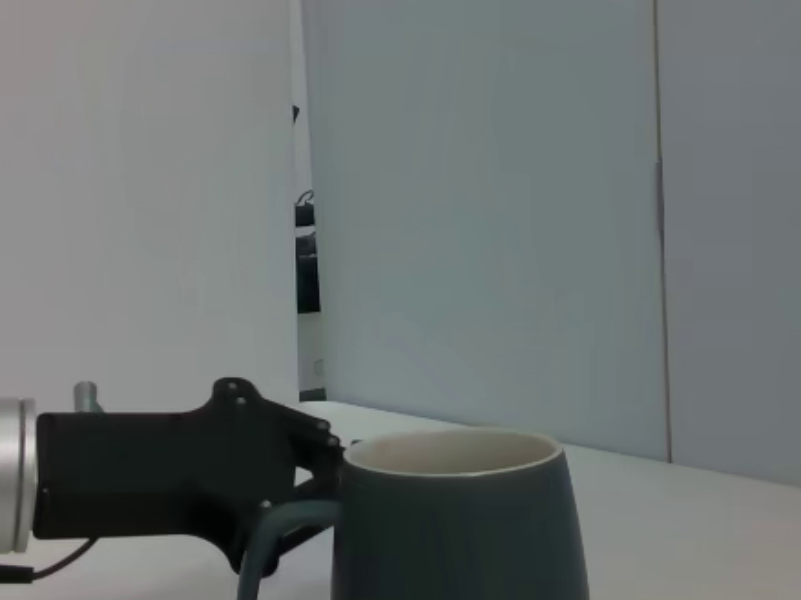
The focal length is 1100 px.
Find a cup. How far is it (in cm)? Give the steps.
Pixel: (457, 577)
Edge pixels: (243, 561), (584, 561)
Size in the image = 584 - 243 = 341 px
Actual size ≈ 11.9 cm
Distance from the camera = focal length · actual size / size in the image = 1100 · 11.9 / 341 = 38.4 cm
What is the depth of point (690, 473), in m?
0.699
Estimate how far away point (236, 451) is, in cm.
41.8
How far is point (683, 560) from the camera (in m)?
0.530
